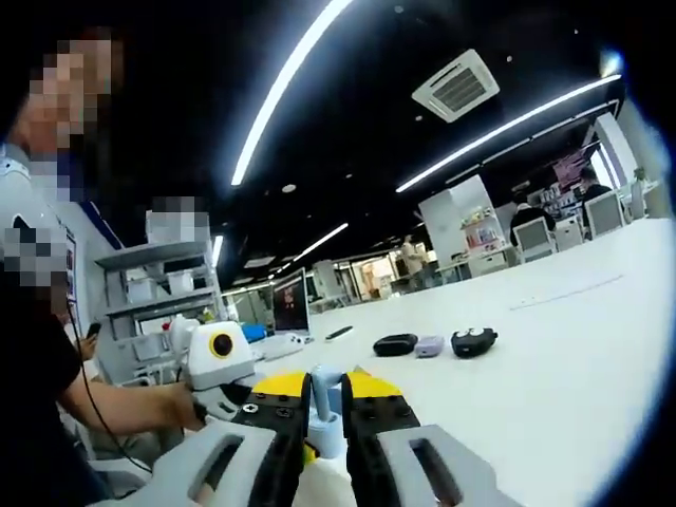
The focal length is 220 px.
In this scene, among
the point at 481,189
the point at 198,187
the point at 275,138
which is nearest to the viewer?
the point at 275,138

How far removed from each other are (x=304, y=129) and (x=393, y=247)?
13.013ft

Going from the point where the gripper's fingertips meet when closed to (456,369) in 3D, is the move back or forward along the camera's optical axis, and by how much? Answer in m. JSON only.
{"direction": "forward", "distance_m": 0.109}

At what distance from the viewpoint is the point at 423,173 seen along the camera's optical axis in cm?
357.6

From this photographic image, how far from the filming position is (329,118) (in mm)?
2022

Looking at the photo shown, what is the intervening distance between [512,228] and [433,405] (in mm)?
2582

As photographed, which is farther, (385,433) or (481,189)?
(481,189)

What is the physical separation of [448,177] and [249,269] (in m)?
5.466

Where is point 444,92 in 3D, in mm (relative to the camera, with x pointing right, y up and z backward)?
(1181, 1805, -1525)

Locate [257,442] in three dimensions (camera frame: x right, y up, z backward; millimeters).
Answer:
(-21, -50, -47)

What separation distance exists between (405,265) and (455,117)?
147.82 inches

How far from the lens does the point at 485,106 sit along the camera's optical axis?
5.911 feet

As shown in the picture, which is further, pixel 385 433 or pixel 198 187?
pixel 198 187

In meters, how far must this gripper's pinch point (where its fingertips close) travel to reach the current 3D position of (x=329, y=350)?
0.469

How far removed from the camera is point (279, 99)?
1475 mm

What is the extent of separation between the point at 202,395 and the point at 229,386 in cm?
3.4

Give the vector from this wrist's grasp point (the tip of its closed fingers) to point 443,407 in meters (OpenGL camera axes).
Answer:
(0.105, -0.087, -0.046)

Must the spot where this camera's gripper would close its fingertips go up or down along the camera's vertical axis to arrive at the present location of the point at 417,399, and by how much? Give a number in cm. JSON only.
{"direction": "down", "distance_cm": 9.5}

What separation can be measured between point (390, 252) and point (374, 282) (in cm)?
84.6

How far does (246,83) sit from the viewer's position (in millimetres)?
1326

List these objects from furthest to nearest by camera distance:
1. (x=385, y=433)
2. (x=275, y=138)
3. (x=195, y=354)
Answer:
(x=275, y=138) > (x=195, y=354) > (x=385, y=433)

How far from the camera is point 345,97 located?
5.719ft

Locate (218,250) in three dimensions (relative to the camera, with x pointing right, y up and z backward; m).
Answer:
(-2.490, 0.380, -4.560)

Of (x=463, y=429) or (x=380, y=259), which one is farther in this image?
(x=380, y=259)

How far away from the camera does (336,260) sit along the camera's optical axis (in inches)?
226.67

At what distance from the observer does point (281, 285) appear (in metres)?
0.966

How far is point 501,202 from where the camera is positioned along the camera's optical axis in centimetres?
399.5
